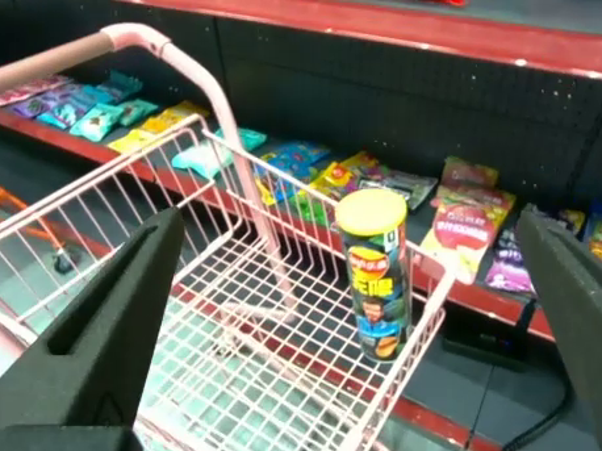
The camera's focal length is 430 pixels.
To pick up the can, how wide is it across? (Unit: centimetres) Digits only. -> 6.0
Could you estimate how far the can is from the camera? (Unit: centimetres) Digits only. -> 41.4
